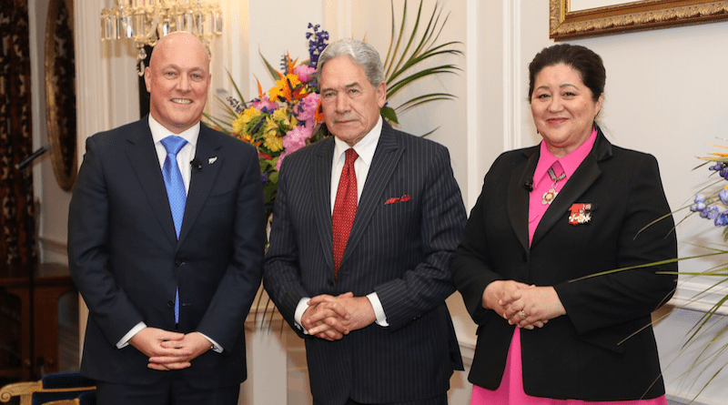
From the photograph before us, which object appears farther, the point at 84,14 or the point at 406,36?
the point at 84,14

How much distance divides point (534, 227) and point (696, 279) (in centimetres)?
59

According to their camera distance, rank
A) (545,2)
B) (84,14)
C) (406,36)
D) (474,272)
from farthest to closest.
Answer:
(84,14)
(406,36)
(545,2)
(474,272)

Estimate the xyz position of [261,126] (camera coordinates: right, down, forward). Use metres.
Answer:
(-0.42, -0.31, 2.96)

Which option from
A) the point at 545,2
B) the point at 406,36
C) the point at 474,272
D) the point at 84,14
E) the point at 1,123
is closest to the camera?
the point at 474,272

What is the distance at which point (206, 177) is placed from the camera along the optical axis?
7.18ft

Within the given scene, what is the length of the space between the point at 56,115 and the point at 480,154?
5.31 meters

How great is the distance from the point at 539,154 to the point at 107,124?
3935 mm

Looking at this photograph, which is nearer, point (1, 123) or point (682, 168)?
point (682, 168)

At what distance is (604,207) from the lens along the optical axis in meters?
1.82

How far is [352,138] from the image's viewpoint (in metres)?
2.25

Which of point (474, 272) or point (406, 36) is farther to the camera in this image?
point (406, 36)

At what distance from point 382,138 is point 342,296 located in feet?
1.69

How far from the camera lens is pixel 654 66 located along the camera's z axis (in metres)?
2.22

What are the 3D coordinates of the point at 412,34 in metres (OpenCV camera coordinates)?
(0.20, -0.69, 2.96)

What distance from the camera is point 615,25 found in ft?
7.51

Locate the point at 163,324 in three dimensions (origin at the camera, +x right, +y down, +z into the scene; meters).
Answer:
(-0.59, 0.36, 2.14)

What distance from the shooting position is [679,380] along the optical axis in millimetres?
2182

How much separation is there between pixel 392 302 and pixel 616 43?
1112 mm

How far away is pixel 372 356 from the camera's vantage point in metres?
2.13

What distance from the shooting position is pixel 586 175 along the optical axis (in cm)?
187

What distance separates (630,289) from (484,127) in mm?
1173

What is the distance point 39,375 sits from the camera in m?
5.68
